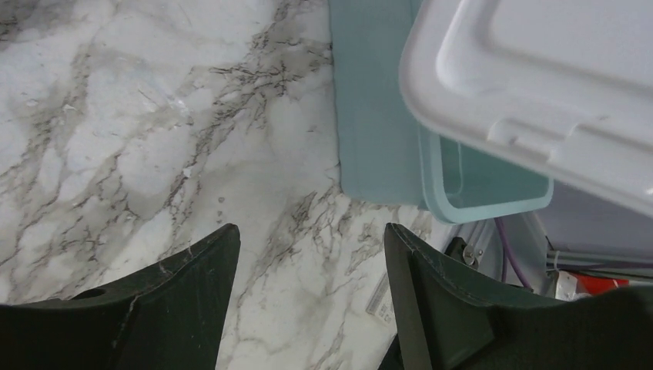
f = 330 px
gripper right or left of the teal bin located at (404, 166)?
left

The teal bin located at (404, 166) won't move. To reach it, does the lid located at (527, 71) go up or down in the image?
down

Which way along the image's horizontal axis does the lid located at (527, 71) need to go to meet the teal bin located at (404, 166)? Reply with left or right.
left

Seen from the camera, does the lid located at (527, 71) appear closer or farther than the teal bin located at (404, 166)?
closer

